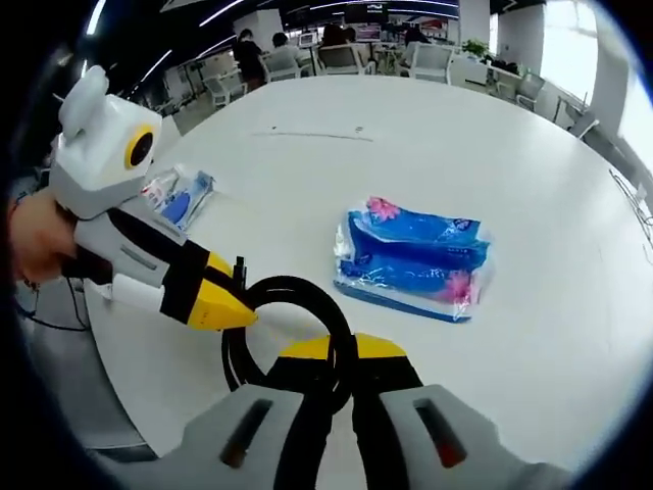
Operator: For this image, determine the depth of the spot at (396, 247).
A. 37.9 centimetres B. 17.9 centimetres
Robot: B.
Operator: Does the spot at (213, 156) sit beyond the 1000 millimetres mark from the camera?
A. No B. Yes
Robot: A.
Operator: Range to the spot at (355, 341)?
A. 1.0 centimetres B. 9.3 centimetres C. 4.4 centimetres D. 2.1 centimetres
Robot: B.
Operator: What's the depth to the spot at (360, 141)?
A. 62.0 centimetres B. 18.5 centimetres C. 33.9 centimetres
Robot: C.
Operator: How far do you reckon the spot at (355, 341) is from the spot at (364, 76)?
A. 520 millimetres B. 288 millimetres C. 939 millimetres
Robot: C.
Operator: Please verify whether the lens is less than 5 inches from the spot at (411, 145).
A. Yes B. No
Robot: B.
